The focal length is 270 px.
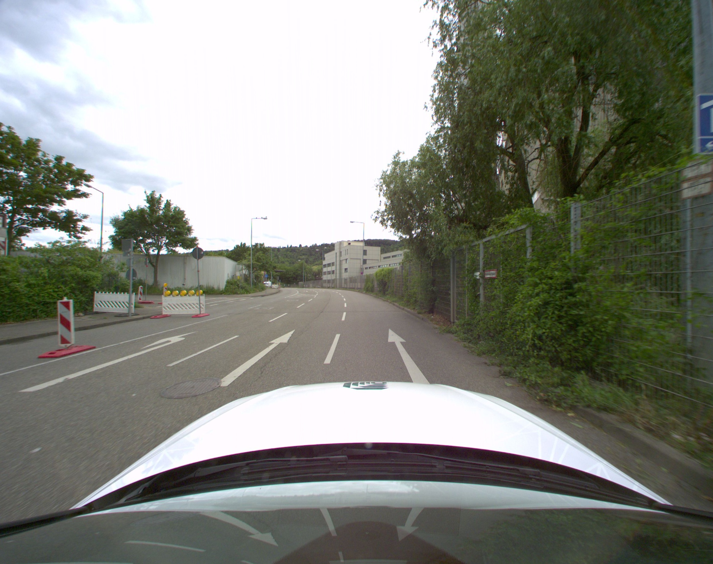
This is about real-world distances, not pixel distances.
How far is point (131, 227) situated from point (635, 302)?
3637 centimetres

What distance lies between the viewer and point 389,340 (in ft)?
22.7

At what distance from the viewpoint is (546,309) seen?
13.3 feet

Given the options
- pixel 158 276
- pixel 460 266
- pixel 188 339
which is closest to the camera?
pixel 188 339

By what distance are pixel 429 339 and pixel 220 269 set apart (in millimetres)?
33404

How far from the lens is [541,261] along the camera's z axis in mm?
4475

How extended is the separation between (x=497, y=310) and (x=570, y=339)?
2.39m

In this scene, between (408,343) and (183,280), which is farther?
(183,280)

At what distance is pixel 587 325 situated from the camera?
3.69 m

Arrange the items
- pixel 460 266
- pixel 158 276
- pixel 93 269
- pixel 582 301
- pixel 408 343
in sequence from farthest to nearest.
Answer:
pixel 158 276, pixel 93 269, pixel 460 266, pixel 408 343, pixel 582 301

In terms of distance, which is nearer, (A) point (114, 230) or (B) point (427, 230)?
(B) point (427, 230)

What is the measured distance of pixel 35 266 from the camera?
11779 millimetres

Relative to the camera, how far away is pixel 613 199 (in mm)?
3357

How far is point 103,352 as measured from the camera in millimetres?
6165

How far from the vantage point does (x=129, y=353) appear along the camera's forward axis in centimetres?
603

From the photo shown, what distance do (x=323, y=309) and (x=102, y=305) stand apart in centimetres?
1146

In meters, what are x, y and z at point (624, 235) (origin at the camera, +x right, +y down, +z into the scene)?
(3.20, -0.54, 3.25)

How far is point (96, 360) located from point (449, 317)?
949 cm

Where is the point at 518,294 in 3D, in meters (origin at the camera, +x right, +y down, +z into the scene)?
(2.55, 0.22, 4.32)

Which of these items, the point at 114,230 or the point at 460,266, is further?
the point at 114,230

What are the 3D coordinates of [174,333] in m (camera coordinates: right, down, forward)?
(-5.86, 1.65, 8.37)

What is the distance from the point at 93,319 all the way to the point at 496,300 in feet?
50.6

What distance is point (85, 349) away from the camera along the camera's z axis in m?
6.55
